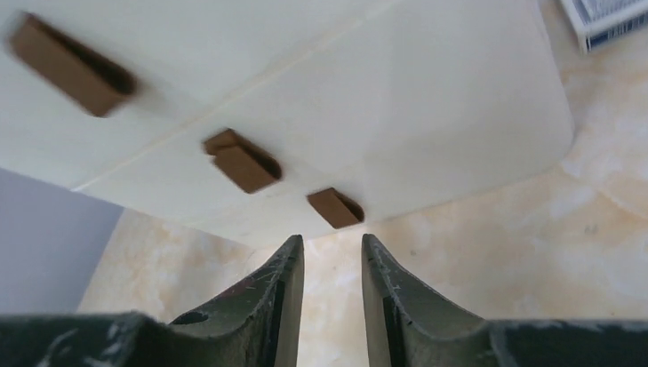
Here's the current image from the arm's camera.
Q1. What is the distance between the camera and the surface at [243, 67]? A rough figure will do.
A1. 14 cm

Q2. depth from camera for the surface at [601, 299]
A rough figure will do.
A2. 18 cm

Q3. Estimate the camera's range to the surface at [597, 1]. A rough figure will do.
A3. 21 cm

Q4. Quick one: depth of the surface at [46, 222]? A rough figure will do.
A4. 55 cm

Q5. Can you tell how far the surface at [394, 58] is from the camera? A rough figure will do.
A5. 14 cm

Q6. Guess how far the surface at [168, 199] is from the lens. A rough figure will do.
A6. 24 cm

